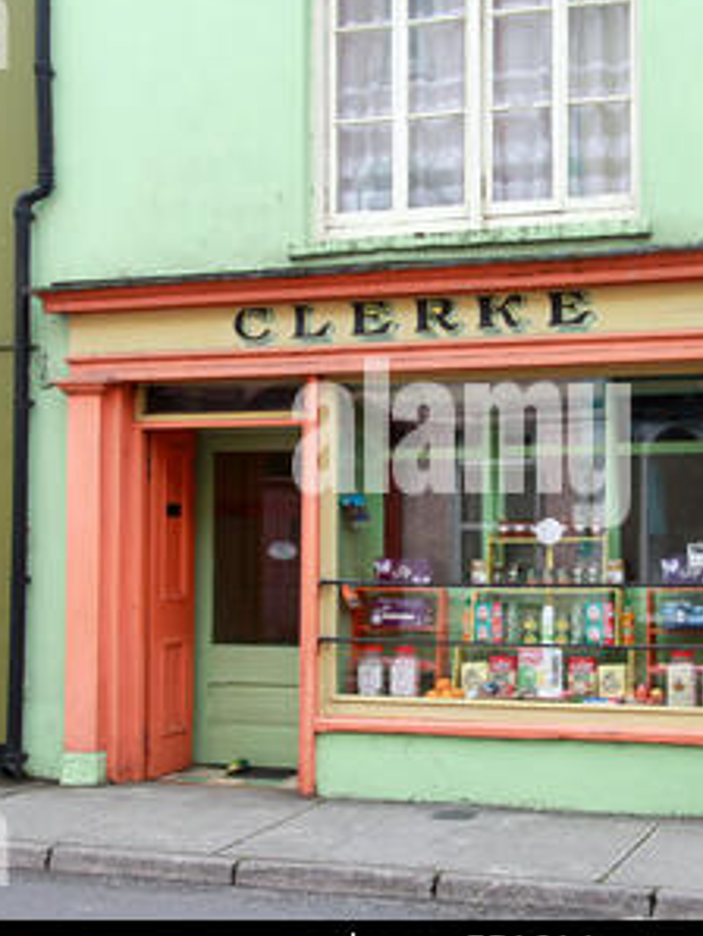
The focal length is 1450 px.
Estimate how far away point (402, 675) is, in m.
9.57
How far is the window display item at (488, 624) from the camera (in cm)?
949.2
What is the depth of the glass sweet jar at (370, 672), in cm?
958.6
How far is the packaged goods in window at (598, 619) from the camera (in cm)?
928.1
